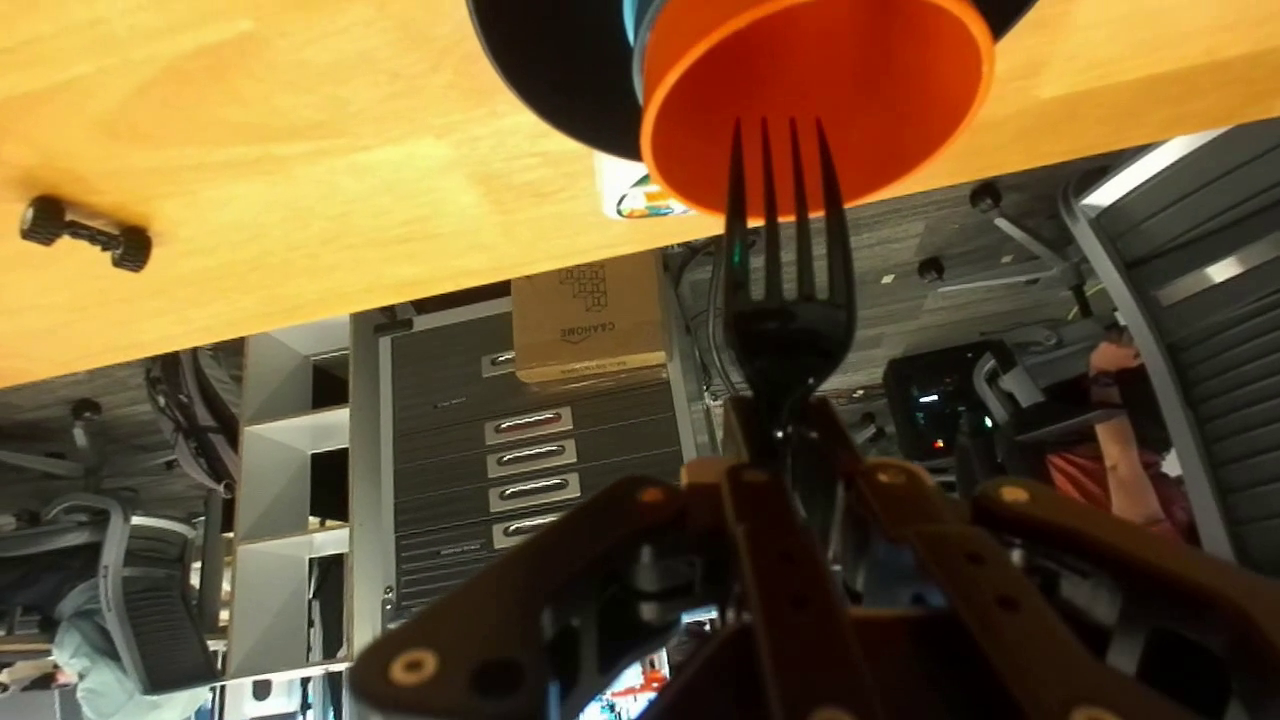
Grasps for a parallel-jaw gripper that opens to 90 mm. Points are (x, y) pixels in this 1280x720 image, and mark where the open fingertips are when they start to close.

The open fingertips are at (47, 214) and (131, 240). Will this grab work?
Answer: No

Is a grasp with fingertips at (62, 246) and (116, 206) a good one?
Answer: Yes

